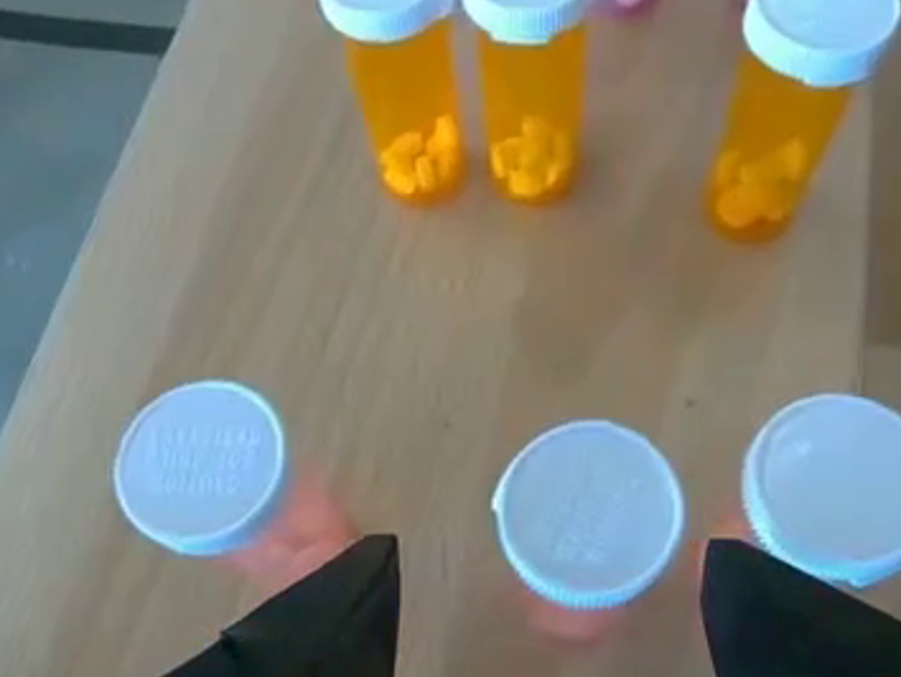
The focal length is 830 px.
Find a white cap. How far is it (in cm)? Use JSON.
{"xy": [199, 467], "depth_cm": 12.1}
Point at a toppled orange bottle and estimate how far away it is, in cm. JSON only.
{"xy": [823, 11], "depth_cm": 14.5}
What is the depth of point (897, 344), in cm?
34.4
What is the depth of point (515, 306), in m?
0.20
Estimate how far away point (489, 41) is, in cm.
16.0
